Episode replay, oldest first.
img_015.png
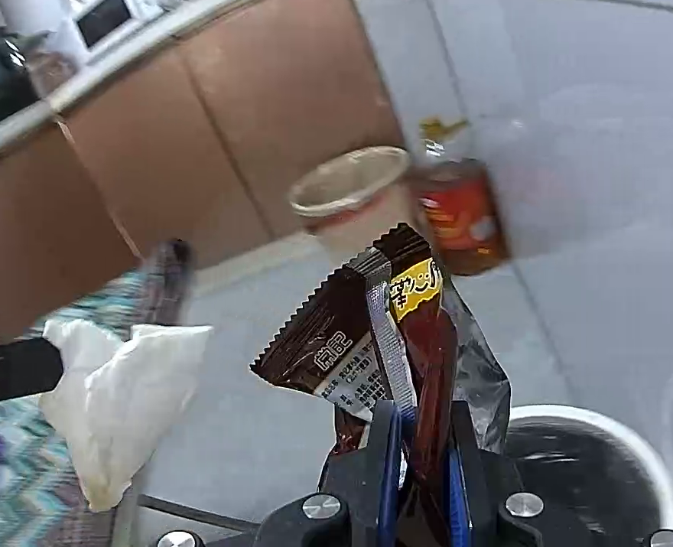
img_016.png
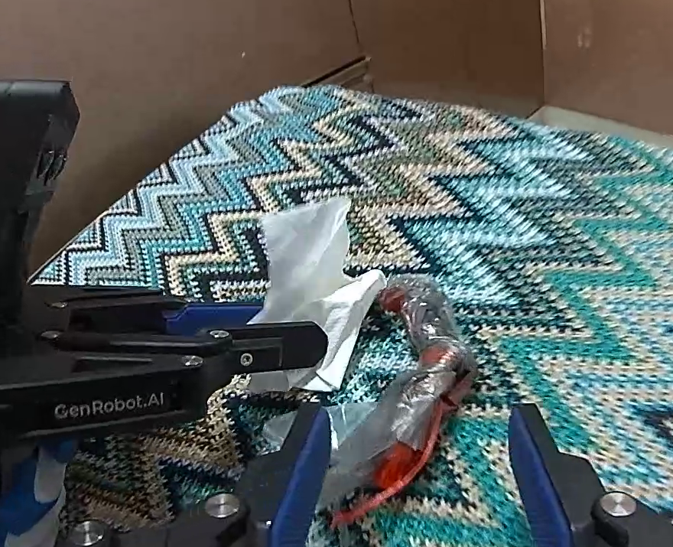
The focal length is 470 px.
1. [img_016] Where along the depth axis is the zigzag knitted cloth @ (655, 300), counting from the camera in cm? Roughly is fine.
The estimated depth of the zigzag knitted cloth @ (655, 300) from the camera is 17 centimetres.
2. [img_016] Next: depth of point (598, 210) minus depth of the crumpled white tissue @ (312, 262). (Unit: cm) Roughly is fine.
Relative to the camera, point (598, 210) is deeper than the crumpled white tissue @ (312, 262) by 3 centimetres.
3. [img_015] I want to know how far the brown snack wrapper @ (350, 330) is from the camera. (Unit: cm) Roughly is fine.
Along the camera's viewing axis, the brown snack wrapper @ (350, 330) is 14 centimetres out.
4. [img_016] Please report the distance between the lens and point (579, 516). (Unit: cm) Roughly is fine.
The camera is separated from point (579, 516) by 7 centimetres.
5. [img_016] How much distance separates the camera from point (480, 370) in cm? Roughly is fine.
The camera is separated from point (480, 370) by 17 centimetres.
